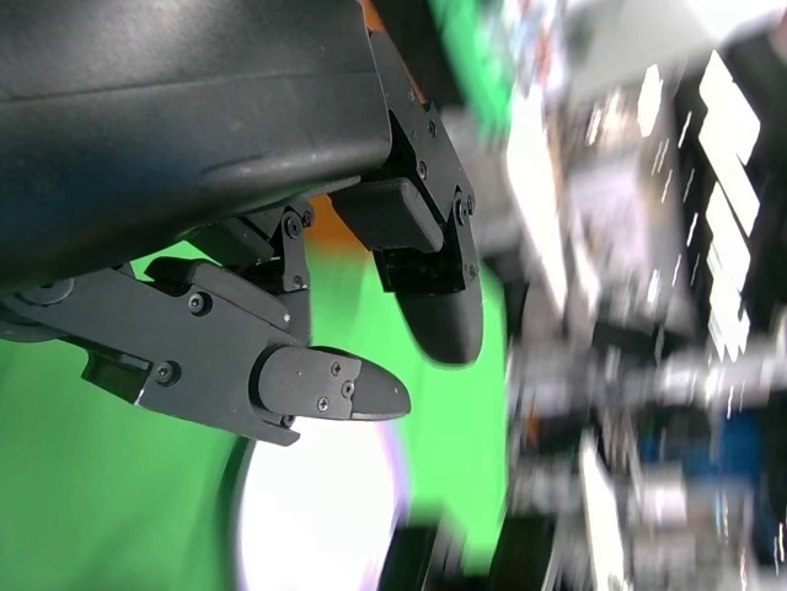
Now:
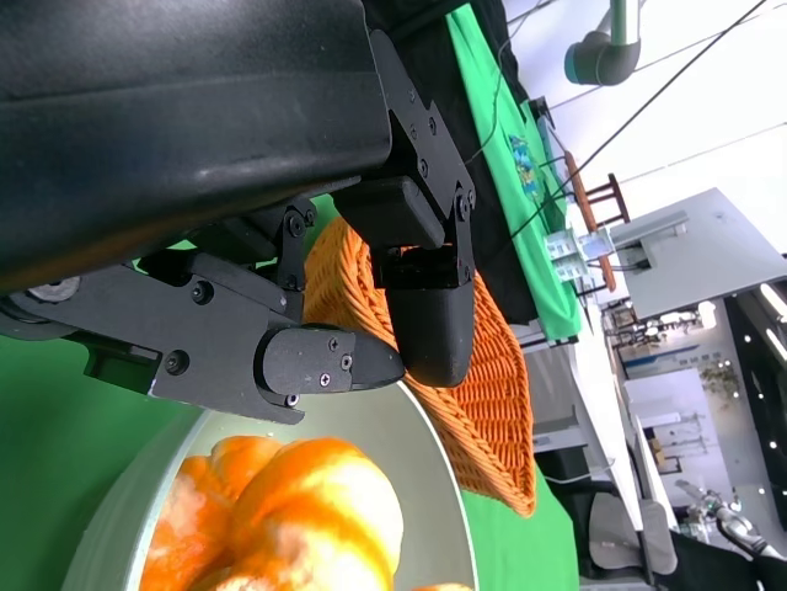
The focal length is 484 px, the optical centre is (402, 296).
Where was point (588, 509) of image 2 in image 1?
[525, 286]
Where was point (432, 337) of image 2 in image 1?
moved
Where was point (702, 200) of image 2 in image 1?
out of view
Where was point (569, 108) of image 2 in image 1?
out of view
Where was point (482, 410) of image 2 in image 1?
hidden
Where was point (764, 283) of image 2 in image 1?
[707, 50]
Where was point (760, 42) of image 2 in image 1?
out of view
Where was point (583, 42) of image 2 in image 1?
out of view
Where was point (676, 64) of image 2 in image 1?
out of view
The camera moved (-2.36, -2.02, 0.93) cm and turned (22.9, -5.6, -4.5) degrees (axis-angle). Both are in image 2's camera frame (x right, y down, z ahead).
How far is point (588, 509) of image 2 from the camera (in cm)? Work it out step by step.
In image 1: (525, 286)
Lens distortion: small
Corrected for the turn = (525, 286) rotated by (-22.9, 5.6, 4.5) degrees = (582, 505)
Disparity in x = 582 - 588 = -6 px, too small to triangulate
Estimated depth ≈ 175.4 cm
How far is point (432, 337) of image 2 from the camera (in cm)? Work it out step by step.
In image 1: it moved, so can't triangulate
Estimated depth ≈ 13.5 cm
